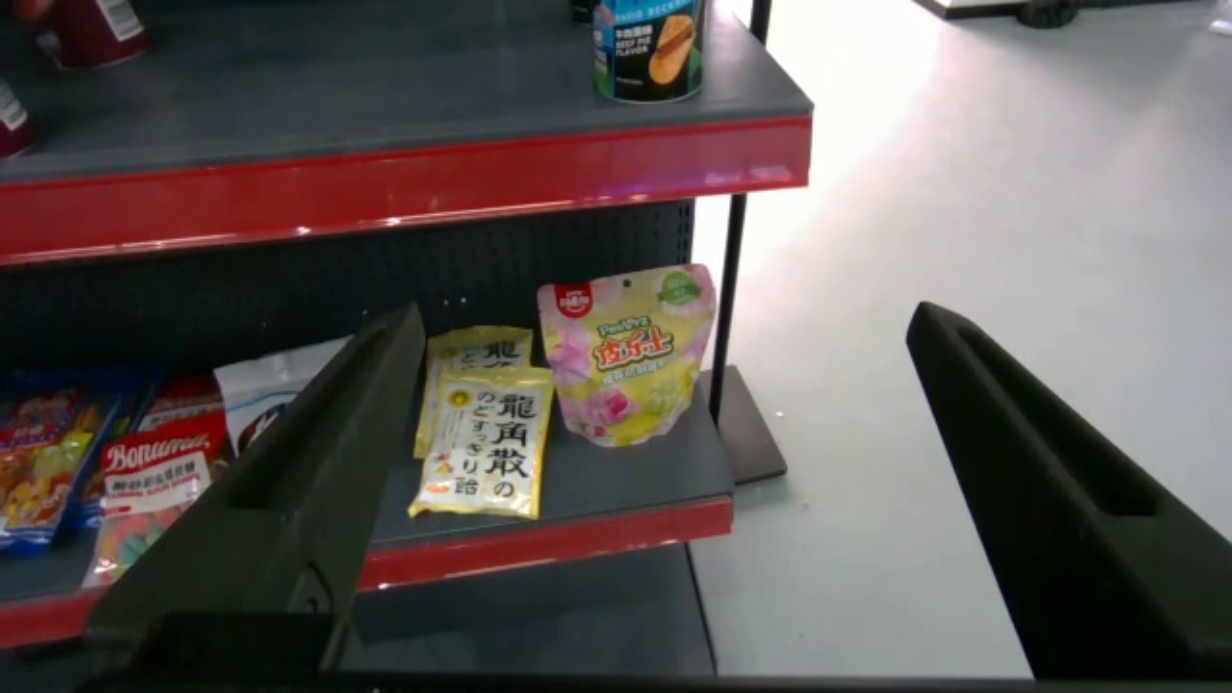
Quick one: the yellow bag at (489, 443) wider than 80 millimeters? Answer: yes
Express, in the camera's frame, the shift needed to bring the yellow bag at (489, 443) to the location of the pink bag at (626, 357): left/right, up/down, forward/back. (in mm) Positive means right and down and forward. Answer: (+149, -95, -51)
